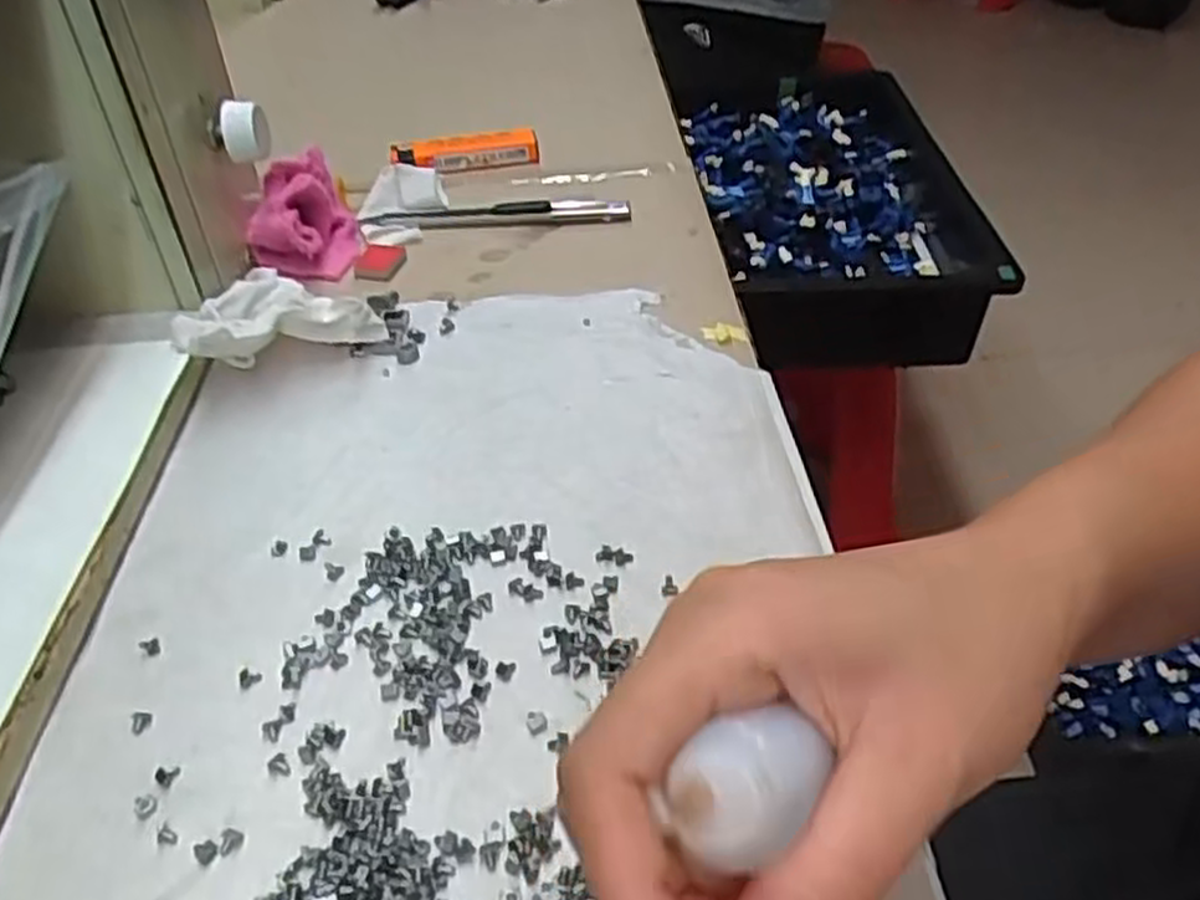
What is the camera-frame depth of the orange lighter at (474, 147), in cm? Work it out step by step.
Opposite edges: (390, 160), (538, 144)
Actual size parallel to the image plane ≈ 8.1 cm
Apparent size = sqrt((538 - 390)^2 + (160 - 144)^2) = 149 px
Focal length ≈ 960 px
Distance from the camera = focal length * actual size / apparent size = 960 * 8.1 / 149 = 52.2 cm
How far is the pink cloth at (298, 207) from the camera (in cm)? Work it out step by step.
Opposite edges: (311, 148), (310, 280)
Actual size parallel to the image plane ≈ 6.1 cm
Apparent size = sqrt((311 - 310)^2 + (280 - 148)^2) = 132 px
Distance from the camera = focal length * actual size / apparent size = 960 * 6.1 / 132 = 44.4 cm
